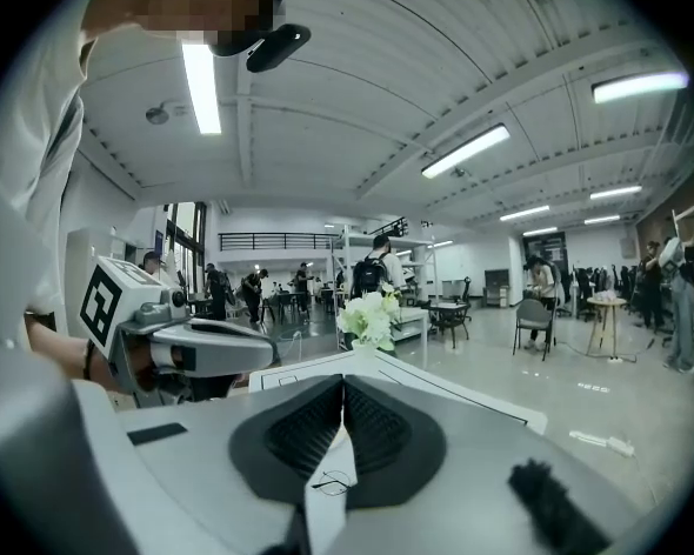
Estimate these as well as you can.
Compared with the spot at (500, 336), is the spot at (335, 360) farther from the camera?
no
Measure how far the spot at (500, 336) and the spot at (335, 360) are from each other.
~3.48m
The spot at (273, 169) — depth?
~2.30m
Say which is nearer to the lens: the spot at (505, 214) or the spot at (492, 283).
the spot at (505, 214)
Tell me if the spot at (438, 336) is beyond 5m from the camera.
no
